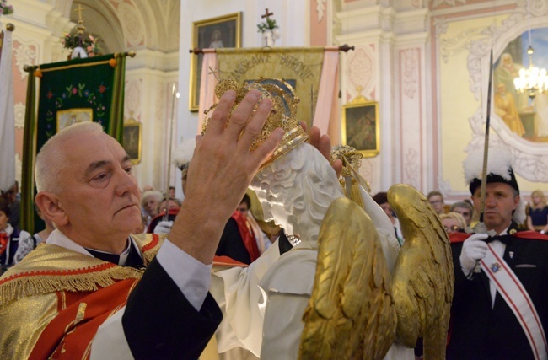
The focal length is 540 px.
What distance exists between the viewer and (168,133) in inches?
609

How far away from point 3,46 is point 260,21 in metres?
3.19

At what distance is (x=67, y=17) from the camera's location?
420 inches

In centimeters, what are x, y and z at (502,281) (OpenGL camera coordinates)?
(125, -55, -295)

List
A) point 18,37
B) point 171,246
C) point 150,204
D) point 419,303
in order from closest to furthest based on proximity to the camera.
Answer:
point 171,246, point 419,303, point 150,204, point 18,37

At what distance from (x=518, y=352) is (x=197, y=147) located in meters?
2.47

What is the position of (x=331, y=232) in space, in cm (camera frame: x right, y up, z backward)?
(12, -11, -111)

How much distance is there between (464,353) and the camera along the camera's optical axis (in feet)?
9.44

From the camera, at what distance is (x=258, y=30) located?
663 centimetres

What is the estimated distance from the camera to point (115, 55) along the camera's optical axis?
15.5 ft

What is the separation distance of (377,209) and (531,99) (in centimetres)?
1263

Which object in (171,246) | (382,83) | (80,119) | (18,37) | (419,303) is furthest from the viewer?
(382,83)

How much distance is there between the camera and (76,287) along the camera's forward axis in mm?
1602

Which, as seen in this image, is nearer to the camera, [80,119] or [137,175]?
[80,119]

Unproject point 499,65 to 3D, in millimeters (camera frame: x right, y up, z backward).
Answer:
(5492, 2792, -13102)

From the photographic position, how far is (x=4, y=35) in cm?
505

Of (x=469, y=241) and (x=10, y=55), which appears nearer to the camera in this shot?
(x=469, y=241)

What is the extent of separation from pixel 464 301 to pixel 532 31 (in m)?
11.7

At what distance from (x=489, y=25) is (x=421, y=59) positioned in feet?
5.99

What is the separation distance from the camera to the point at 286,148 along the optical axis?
135cm

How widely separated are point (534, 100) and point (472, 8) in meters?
2.77

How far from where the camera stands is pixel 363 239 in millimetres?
1126

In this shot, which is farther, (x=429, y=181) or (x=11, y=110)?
(x=429, y=181)
